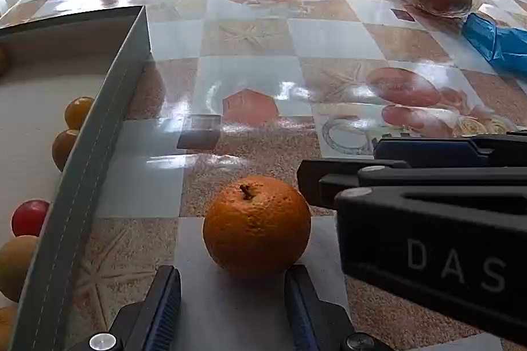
Which side of the orange at pixel (258, 221), left or right from the camera's view, can a gripper come in from sideways with no risk of bumping the brown-green fruit at pixel (13, 259)?
A) right B) left
A
Suppose the picture is mirrored top-to-bottom. Is the orange at pixel (258, 221) then to the right or left of the brown-green fruit at pixel (13, 259)?
A) right B) left
A
